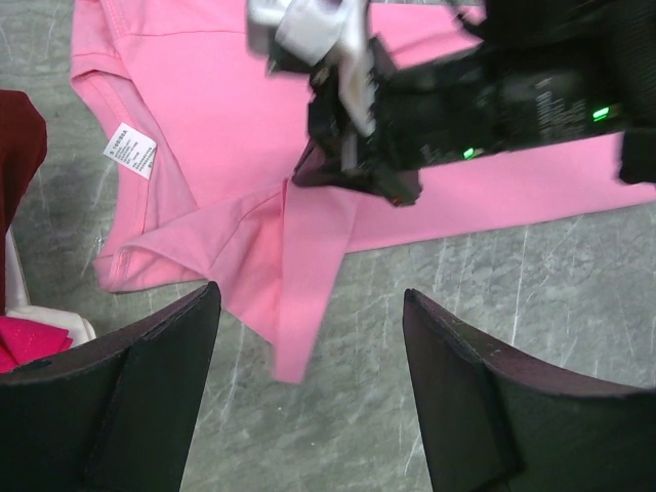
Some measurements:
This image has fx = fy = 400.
In a list sorted by increasing x-coordinate, would an object exactly at the image centre come before or after the small white tag at x=128, y=148?
[1] after
[2] before
1
After spinning the image a half circle, would the cloth at x=167, y=69 lie right or left of centre?
[1] left
[2] right
2
